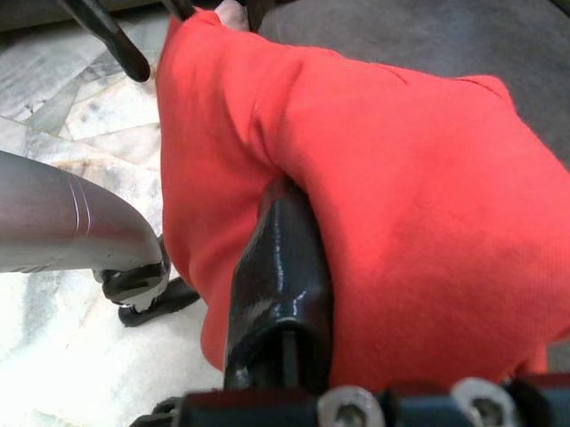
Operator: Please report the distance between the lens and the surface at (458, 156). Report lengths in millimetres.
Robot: About 62mm.
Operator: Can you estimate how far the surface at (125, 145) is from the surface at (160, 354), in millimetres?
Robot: About 587mm.
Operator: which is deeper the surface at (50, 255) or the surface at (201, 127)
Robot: The surface at (50, 255).
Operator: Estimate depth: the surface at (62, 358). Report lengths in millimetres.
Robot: About 729mm.
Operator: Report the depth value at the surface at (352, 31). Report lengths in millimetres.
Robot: About 606mm.
